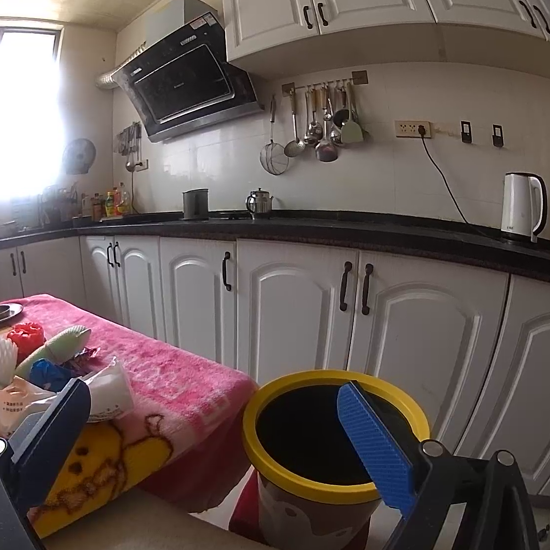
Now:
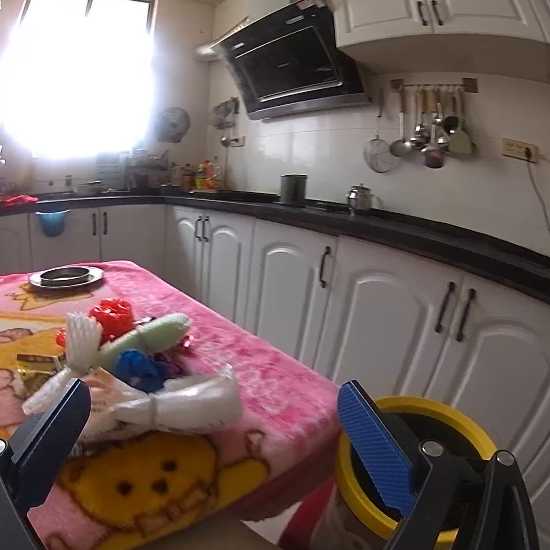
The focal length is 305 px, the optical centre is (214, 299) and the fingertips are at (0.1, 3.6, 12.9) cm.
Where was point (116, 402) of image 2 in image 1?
[30, 402]
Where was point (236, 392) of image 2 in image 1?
[123, 378]
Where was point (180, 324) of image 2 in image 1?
[77, 332]
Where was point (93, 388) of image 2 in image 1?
[11, 392]
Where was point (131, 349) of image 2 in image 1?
[40, 359]
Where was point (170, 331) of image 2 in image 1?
[69, 340]
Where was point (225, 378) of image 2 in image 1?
[111, 366]
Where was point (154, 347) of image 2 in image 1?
[60, 356]
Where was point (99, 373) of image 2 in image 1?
[15, 380]
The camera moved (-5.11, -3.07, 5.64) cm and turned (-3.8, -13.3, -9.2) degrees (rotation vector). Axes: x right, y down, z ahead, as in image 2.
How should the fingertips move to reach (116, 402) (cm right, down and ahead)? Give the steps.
Same point in image 1: (30, 402)
Lens distortion: too large to triangulate
Estimated depth ~ 24.7 cm
Right of the camera ~ -8.6 cm
Down from the camera ~ 9.1 cm
From the fingertips = (right, down, depth) - fingertips = (-8.6, 9.1, 24.7) - (0.1, 3.6, 12.9) = (-8.7, 5.5, 11.8) cm
Would closing now pinch that exact spot? no
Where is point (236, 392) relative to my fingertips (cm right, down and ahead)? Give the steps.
Same point in image 1: (123, 378)
Lens distortion: too large to triangulate
Estimated depth ~ 24.5 cm
Right of the camera ~ 1.8 cm
Down from the camera ~ 7.7 cm
From the fingertips = (right, down, depth) - fingertips = (1.8, 7.7, 24.5) - (0.1, 3.6, 12.9) = (1.7, 4.1, 11.6) cm
Would closing now pinch that exact spot? no
